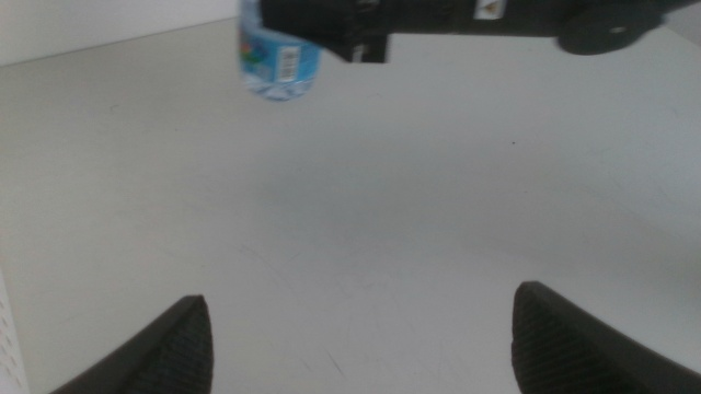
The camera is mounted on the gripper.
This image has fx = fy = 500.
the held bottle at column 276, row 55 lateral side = Left.
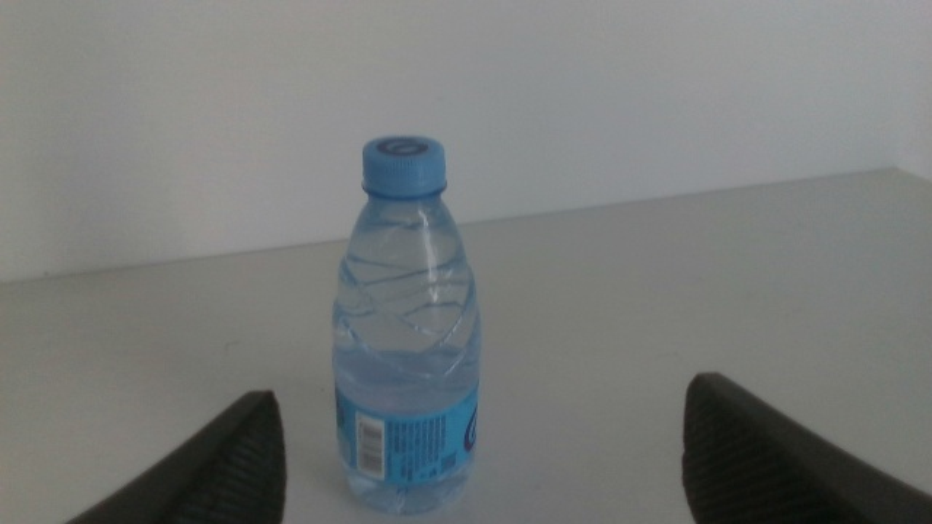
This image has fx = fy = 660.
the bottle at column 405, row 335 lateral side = Left.
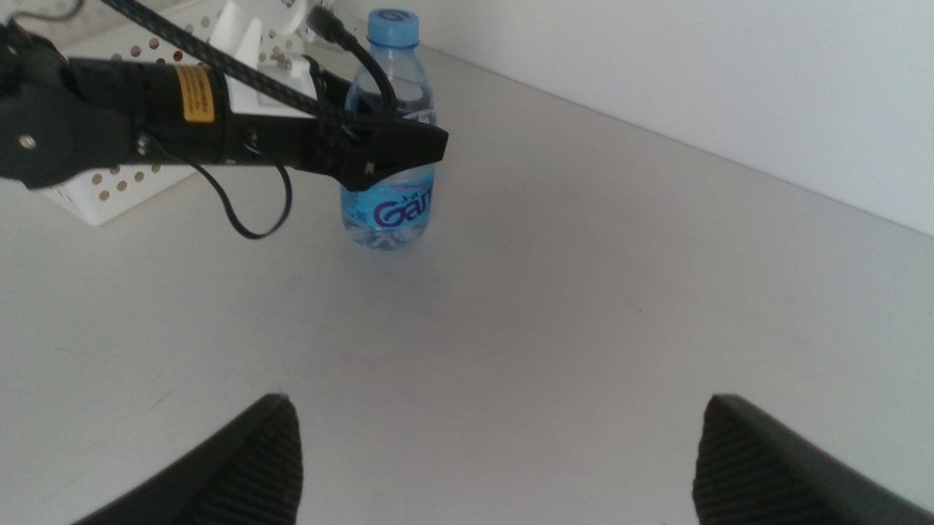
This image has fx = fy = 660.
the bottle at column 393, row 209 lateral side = Left.
